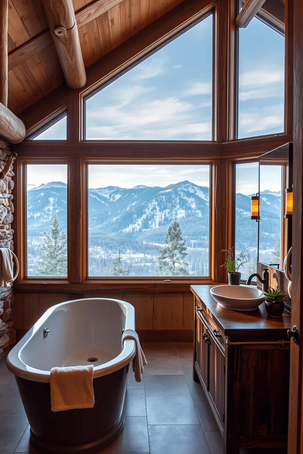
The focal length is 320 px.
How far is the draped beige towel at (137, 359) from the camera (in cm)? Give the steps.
Endpoints: (124, 330), (141, 379)
Actual size ~ 37.8 cm
Size in pixels = sqrt((141 - 124)**2 + (379 - 330)**2) = 52 px
Distance = focal length * actual size / size in pixels = 320 * 37.8 / 52 = 232.6 cm
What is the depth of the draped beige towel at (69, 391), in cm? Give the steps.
Endpoints: (71, 366), (71, 409)
Actual size ~ 25.0 cm
Size in pixels = 409 - 366 = 43 px
Distance = focal length * actual size / size in pixels = 320 * 25.0 / 43 = 186.0 cm
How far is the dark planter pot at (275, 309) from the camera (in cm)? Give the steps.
Endpoints: (265, 307), (284, 307)
Actual size ~ 12.2 cm
Size in pixels = 284 - 265 = 19 px
Distance = focal length * actual size / size in pixels = 320 * 12.2 / 19 = 205.5 cm
